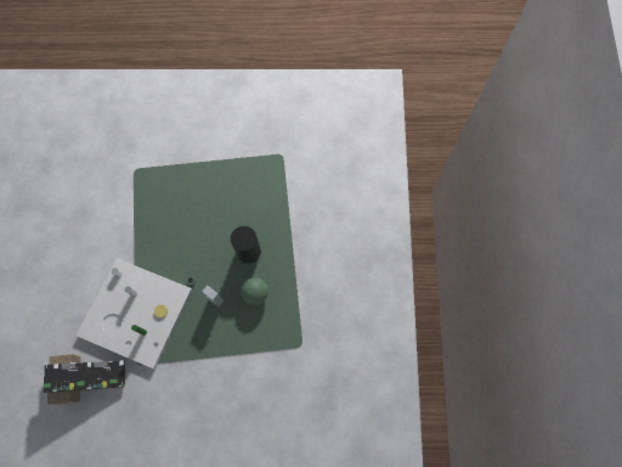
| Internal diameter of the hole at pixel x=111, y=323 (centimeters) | 3.7 |
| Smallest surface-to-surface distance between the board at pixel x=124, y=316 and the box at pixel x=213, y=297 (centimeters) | 3.6 |
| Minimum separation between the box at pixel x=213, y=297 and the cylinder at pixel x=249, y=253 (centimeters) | 8.1 |
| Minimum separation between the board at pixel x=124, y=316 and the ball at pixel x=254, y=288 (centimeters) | 9.8 |
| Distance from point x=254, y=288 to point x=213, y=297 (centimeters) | 7.6 |
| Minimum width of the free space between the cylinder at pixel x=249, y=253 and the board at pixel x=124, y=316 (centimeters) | 10.7 |
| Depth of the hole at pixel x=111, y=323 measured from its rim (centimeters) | 0.4 |
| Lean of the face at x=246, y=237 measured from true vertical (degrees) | 90 |
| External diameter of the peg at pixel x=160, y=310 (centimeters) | 2.5 |
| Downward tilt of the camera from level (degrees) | 72 |
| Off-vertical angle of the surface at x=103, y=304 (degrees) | 90 |
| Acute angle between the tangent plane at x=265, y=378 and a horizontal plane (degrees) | 0 |
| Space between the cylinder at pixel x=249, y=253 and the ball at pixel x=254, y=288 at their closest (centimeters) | 3.8 |
